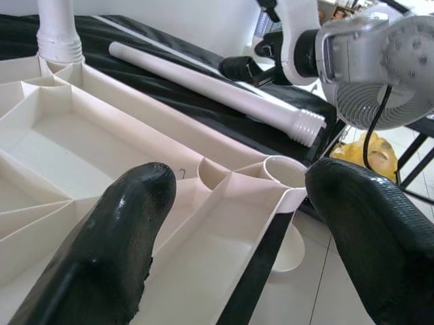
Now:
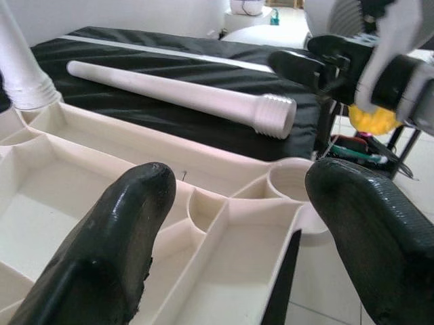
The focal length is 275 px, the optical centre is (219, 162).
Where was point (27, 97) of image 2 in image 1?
[57, 50]
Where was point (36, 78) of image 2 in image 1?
[71, 37]
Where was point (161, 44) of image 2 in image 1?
[186, 51]
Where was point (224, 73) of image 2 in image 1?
hidden
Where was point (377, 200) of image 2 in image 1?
on the gripper
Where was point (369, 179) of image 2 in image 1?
on the gripper
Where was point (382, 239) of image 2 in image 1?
on the gripper
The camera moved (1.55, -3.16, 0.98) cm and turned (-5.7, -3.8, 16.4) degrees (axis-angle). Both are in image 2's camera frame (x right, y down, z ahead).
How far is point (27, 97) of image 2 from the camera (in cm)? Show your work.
In image 1: (57, 50)
Lens distortion: small
Corrected for the turn = (57, 50) rotated by (5.7, 3.8, -16.4) degrees = (47, 71)
Parallax in y = 71 − 97 = -26 px
Pixels from centre = 71 − 162 = -91 px
Depth = (focal length × move down − pixels from centre × move ahead) / parallax = (275 × (-3.16) − (-91) × 0.98) / (-26) = (-869 − (-89.18)) / (-26) = -779.82 / (-26) = 30.0 cm
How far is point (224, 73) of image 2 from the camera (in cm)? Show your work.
In image 1: hidden, so can't triangulate
Estimated depth ≈ 52.8 cm
